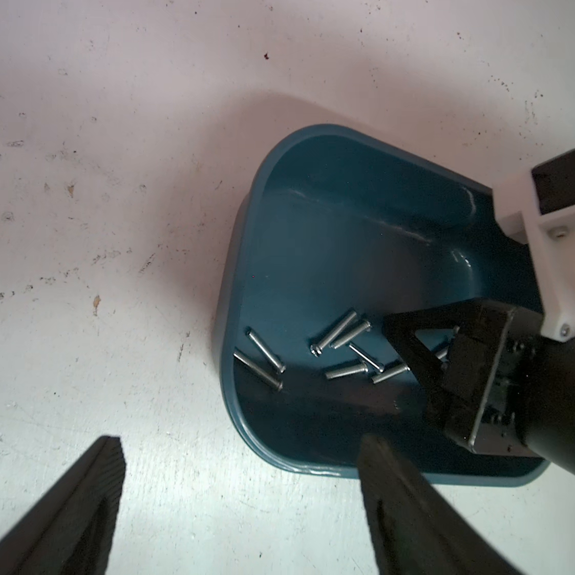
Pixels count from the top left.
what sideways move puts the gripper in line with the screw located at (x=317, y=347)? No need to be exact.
Just about 0.05 m right.

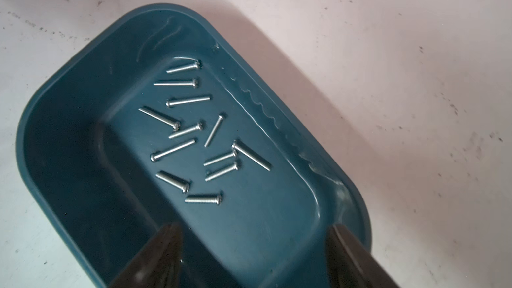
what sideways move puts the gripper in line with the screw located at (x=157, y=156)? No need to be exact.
Just about 0.10 m left.

